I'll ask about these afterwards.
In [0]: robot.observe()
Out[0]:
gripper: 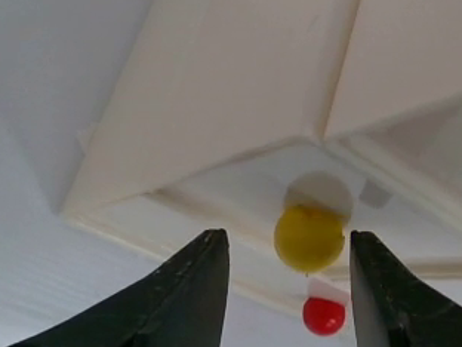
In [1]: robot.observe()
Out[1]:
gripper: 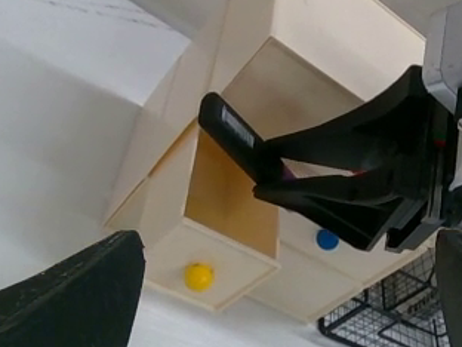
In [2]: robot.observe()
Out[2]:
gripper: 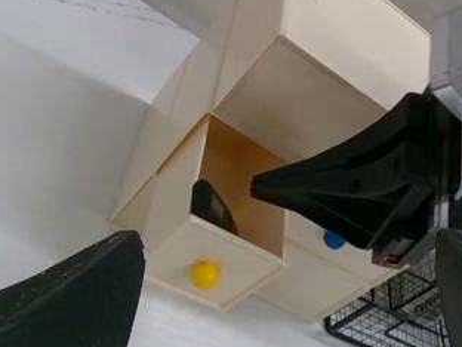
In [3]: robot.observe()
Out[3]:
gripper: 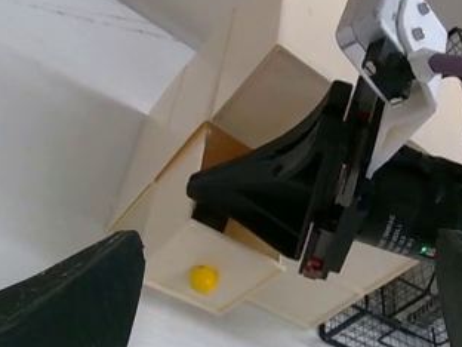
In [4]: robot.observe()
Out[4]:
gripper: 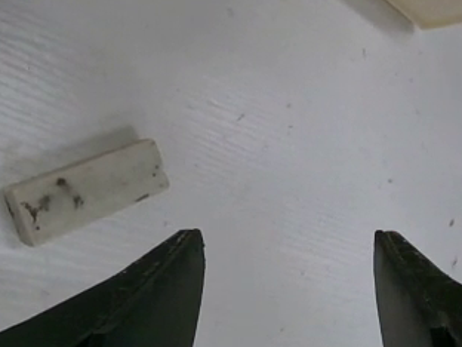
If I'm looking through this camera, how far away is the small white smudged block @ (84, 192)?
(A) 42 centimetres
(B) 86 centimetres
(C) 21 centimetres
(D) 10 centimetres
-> (C) 21 centimetres
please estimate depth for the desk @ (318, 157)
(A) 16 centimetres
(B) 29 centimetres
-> (B) 29 centimetres
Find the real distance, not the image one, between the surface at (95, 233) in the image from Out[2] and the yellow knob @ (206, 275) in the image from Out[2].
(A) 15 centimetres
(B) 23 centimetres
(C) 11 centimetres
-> (A) 15 centimetres
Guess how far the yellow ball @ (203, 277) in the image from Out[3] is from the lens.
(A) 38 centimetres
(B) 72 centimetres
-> (A) 38 centimetres
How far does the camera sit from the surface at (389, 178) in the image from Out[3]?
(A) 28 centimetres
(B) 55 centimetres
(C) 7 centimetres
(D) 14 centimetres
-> (A) 28 centimetres
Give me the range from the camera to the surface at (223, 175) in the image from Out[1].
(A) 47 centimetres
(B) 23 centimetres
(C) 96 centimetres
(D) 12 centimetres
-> (A) 47 centimetres
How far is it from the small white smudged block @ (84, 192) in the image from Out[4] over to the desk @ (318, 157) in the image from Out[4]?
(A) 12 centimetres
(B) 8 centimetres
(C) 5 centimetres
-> (A) 12 centimetres
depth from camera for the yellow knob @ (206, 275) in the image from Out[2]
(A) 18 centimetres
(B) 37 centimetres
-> (B) 37 centimetres
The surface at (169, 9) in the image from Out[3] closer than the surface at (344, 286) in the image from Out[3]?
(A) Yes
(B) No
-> (B) No
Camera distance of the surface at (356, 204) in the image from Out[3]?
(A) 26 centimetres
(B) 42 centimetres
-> (A) 26 centimetres
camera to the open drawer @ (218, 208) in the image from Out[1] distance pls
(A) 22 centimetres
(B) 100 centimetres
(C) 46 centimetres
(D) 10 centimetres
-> (C) 46 centimetres
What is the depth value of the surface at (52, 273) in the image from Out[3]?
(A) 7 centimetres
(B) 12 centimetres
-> (B) 12 centimetres
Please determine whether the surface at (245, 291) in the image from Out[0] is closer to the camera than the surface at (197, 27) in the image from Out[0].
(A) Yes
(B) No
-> (B) No
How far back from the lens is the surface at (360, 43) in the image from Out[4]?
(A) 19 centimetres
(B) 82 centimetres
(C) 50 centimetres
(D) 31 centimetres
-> (D) 31 centimetres
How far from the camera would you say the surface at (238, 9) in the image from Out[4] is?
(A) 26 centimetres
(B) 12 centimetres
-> (A) 26 centimetres
